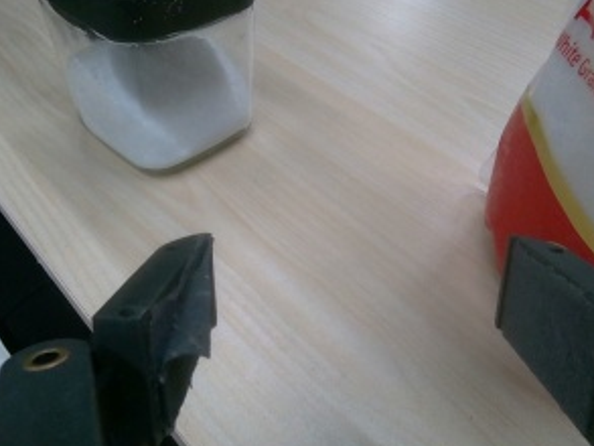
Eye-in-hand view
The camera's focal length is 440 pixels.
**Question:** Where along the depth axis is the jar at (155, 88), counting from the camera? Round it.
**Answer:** 7 inches.

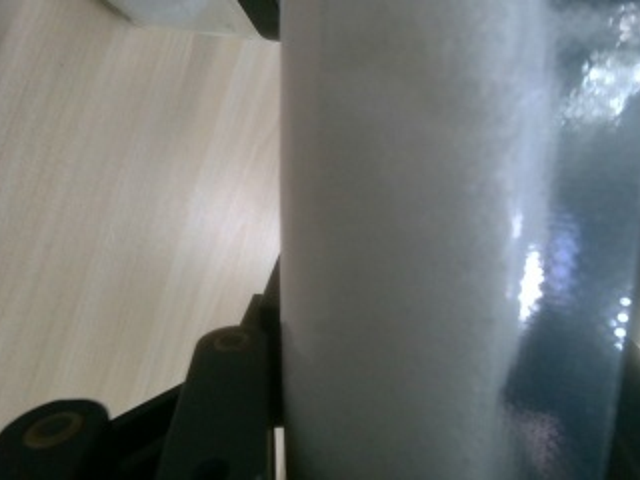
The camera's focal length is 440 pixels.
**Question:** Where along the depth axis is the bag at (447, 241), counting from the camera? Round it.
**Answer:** 2 inches.

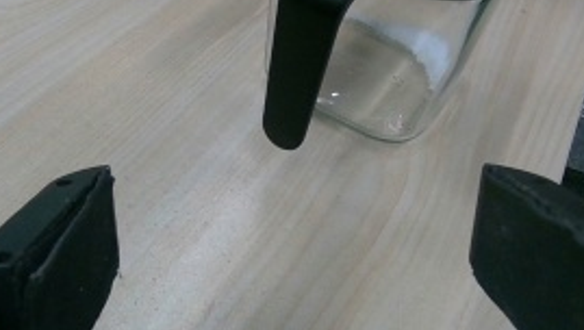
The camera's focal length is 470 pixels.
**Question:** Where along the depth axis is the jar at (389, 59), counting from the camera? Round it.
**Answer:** 6 inches.

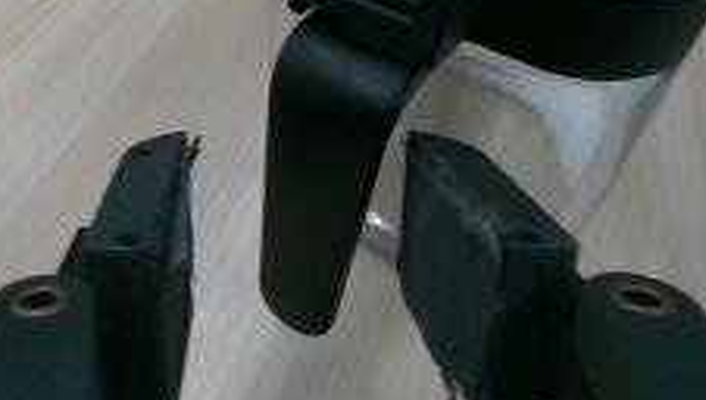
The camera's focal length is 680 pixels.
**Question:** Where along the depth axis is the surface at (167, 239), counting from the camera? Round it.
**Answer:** 3 inches.

